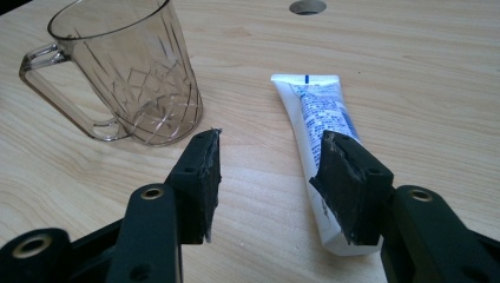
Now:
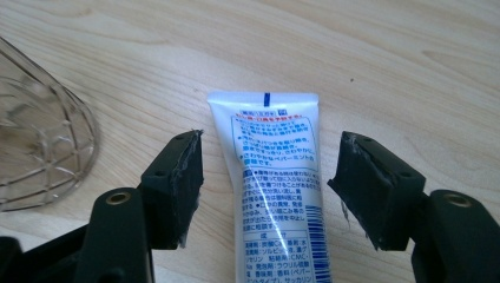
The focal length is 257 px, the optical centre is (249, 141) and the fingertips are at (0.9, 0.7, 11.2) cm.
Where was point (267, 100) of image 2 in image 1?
[307, 80]
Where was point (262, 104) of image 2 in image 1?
[304, 82]
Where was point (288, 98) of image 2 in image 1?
[319, 78]
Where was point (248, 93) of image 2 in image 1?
[295, 75]
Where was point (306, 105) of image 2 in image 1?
[331, 82]
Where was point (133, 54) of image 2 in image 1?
[220, 72]
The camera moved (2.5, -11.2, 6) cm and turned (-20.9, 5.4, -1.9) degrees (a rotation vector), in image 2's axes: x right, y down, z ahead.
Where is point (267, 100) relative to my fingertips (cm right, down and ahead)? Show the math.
Match in image 1: (307, 80)
Lens distortion: small
Without the rotation = (307, 80) rotated by (20.9, -5.4, 1.9) degrees = (293, -30)
Parallax in y = -30 - 100 = -130 px
Pixels from centre = -30 - 141 = -171 px
Depth = (focal length * move down - pixels from centre * move ahead) / parallax = (257 * (-11.2) - (-171) * 6) / (-130) = (-2878.4 - (-1026)) / (-130) = -1852.4 / (-130) = 14.2 cm
Right of the camera = (x - centre x) * depth / focal length = (267 - 249) * 14.2 / 257 = 1.0 cm
Down from the camera = (y - centre y) * depth / focal length = (100 - 141) * 14.2 / 257 = -2.3 cm
From the fingertips = (right, down, depth) - fingertips = (1.0, -2.3, 14.2) - (0.9, 0.7, 11.2) = (0.1, -3.0, 3.0) cm
Between the fingers? no
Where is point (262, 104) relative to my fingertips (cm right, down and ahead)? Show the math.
Match in image 1: (304, 82)
Lens distortion: small
Without the rotation = (304, 82) rotated by (20.9, -5.4, 1.9) degrees = (290, -27)
Parallax in y = -27 - 104 = -131 px
Pixels from centre = -27 - 141 = -168 px
Depth = (focal length * move down - pixels from centre * move ahead) / parallax = (257 * (-11.2) - (-168) * 6) / (-131) = (-2878.4 - (-1008)) / (-131) = -1870.4 / (-131) = 14.3 cm
Right of the camera = (x - centre x) * depth / focal length = (262 - 249) * 14.3 / 257 = 0.7 cm
Down from the camera = (y - centre y) * depth / focal length = (104 - 141) * 14.3 / 257 = -2.1 cm
From the fingertips = (right, down, depth) - fingertips = (0.7, -2.1, 14.3) - (0.9, 0.7, 11.2) = (-0.2, -2.8, 3.1) cm
Between the fingers? no
